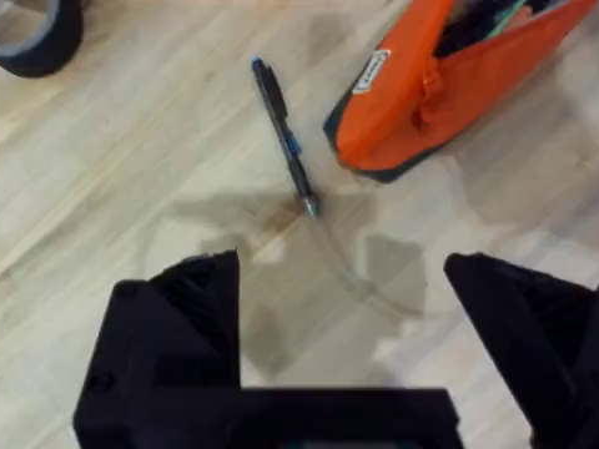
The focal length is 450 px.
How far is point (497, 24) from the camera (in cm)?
35.4
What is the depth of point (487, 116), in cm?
38.9
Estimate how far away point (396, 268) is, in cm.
38.9
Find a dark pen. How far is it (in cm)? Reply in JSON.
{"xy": [263, 74], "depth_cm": 39.3}
